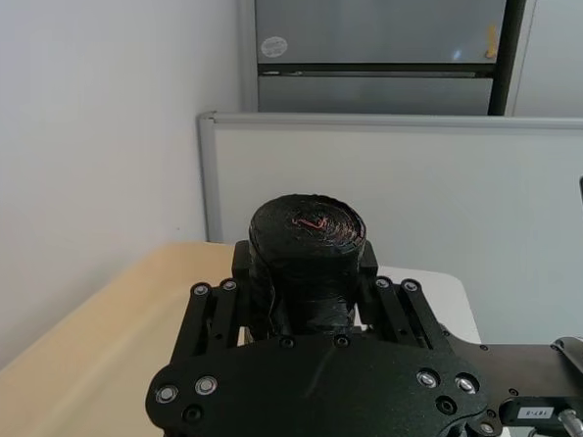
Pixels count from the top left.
> Tell me if point column 303, row 218 is nearer to the camera than 39 cm. Yes or no?
Yes.
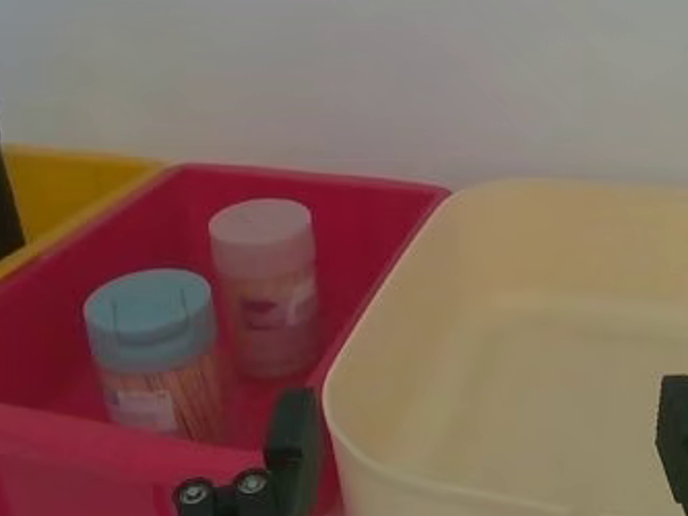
> Tell me if point column 505, row 320 is nearer to the camera than 90 cm. Yes or no?
Yes.
